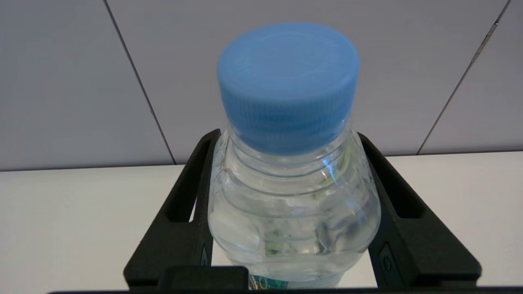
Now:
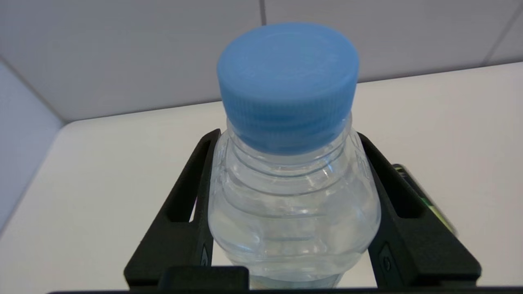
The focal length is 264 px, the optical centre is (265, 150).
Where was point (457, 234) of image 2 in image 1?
out of view
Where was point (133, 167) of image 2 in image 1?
out of view
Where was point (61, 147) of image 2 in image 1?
out of view
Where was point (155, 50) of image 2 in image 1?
[21, 112]
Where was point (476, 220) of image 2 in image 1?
out of view
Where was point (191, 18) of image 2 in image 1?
[55, 85]
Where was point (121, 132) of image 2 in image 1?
out of view
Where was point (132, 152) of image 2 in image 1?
out of view
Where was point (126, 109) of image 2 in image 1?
[6, 166]
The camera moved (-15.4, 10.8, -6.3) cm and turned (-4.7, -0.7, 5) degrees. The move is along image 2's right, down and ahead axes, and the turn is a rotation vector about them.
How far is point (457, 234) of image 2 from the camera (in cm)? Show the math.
Match in image 1: out of view, so can't triangulate
Estimated depth ~ 31.2 cm
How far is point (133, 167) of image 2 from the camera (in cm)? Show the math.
Match in image 1: out of view, so can't triangulate
Estimated depth ~ 42.5 cm
